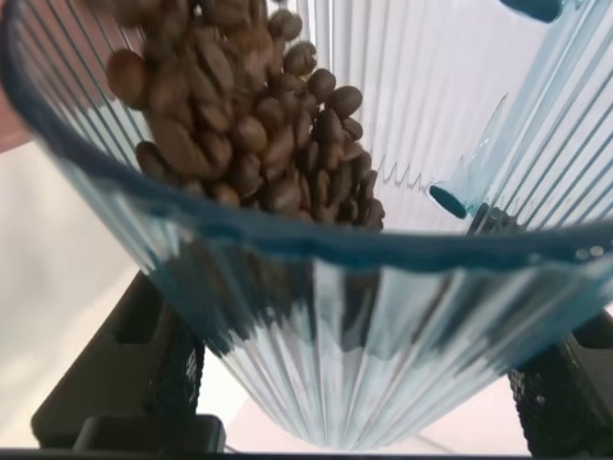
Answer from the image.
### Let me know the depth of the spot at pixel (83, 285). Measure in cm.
Around 22.6 cm.

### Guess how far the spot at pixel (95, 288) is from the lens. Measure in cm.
Around 23.6 cm.

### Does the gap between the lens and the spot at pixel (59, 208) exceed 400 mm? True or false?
False.

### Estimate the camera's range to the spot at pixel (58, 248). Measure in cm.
Around 20.0 cm.

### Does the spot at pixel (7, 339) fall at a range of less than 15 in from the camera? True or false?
True.

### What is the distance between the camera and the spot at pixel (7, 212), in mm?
Around 169 mm.

